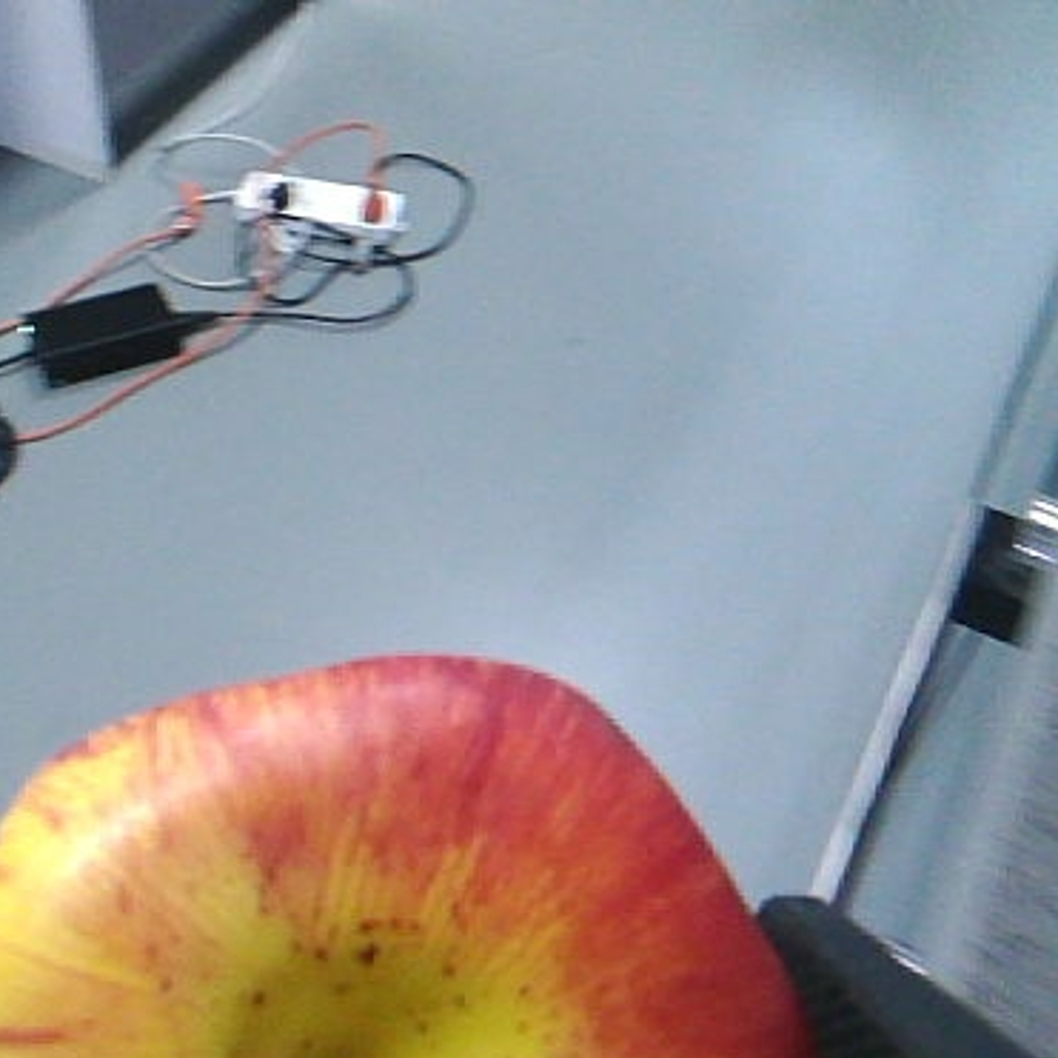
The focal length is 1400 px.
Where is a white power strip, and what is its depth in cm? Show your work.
Pixel: (360, 212)
Endpoints: (238, 194), (404, 221)
Size in pixels = √((404 − 238)² + (221 − 194)²) = 168 px
Physical size ≈ 22.8 cm
Distance = focal length × physical size / size in pixels = 1400 × 22.8 / 168 = 190.0 cm
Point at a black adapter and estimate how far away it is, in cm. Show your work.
Pixel: (118, 329)
Endpoints: (32, 352), (184, 314)
Size in pixels = √((184 − 32)² + (352 − 314)²) = 157 px
Physical size ≈ 18.7 cm
Distance = focal length × physical size / size in pixels = 1400 × 18.7 / 157 = 166.8 cm
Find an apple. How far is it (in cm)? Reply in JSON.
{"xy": [346, 1019], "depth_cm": 9.8}
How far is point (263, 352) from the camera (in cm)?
173.5
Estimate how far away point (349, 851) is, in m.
0.10
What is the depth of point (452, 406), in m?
1.68
